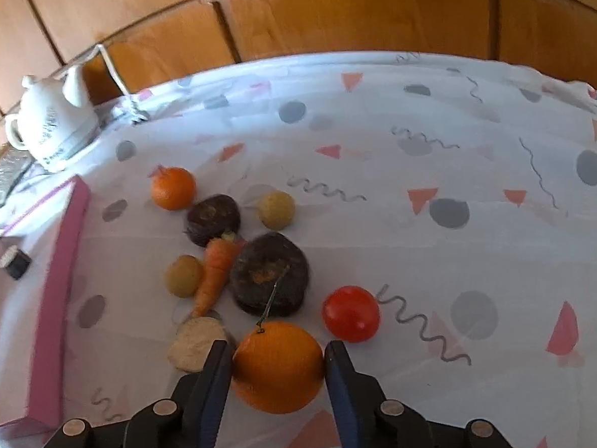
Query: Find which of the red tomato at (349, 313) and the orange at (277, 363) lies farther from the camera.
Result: red tomato
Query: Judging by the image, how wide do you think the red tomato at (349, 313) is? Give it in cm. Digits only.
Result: 3.0
